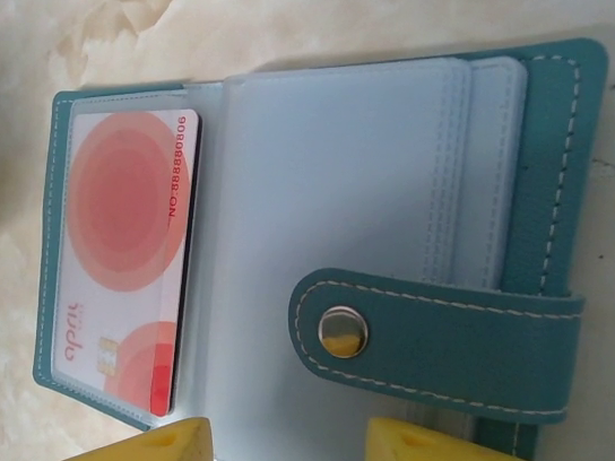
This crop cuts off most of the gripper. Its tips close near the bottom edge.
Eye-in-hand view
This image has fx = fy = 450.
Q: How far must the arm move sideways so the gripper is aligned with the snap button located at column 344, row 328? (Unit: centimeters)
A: 1.0 to the right
